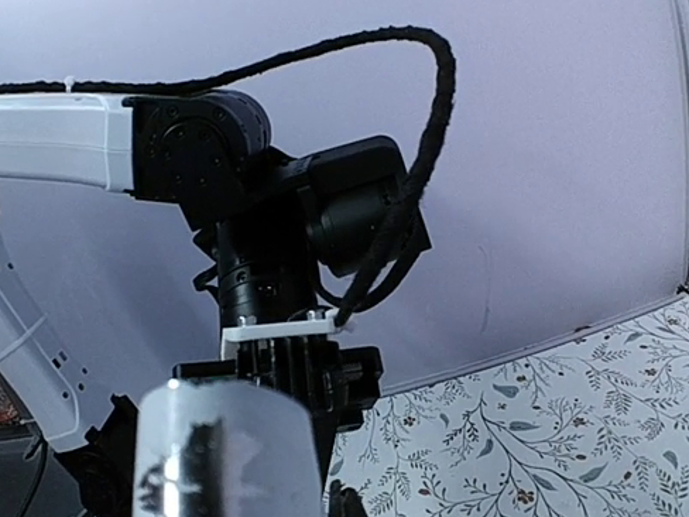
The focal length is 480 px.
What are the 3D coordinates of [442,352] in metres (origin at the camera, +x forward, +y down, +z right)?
(0.622, 0.124, 0.131)

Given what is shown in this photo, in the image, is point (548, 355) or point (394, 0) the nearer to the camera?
point (394, 0)

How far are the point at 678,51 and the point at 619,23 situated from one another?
10.6cm

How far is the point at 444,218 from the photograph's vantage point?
55.7 cm

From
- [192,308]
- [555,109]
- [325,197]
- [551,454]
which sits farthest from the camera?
[192,308]

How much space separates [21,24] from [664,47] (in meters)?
0.794

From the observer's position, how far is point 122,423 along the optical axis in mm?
369

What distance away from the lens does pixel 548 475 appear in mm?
382

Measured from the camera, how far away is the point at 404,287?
0.585 m

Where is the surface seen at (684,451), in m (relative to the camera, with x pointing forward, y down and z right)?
(0.347, 0.176, 0.318)

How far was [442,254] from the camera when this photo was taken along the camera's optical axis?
1.878ft

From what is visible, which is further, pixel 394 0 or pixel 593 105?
pixel 593 105

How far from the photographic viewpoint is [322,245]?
10.12 inches

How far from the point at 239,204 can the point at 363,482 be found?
0.324 meters

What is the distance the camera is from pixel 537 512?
13.78 inches

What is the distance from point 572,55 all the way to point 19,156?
0.563m

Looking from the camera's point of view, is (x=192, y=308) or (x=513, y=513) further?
(x=192, y=308)

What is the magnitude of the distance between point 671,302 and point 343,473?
1.617 ft

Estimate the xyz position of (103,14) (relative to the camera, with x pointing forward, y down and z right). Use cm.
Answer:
(43.5, -26.9, -26.0)

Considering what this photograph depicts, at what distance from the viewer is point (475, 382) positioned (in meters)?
0.532

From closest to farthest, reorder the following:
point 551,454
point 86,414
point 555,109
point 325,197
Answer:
1. point 325,197
2. point 86,414
3. point 551,454
4. point 555,109

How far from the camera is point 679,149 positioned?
546 millimetres

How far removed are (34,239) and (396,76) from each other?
48.2 centimetres
